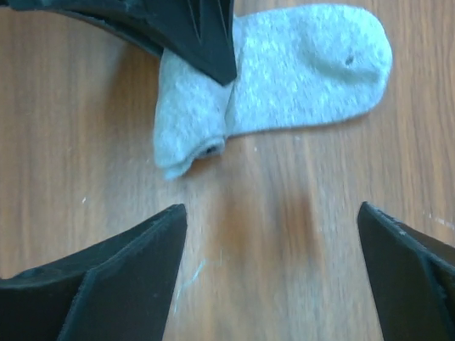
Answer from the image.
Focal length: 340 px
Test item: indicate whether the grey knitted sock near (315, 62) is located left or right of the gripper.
Right.

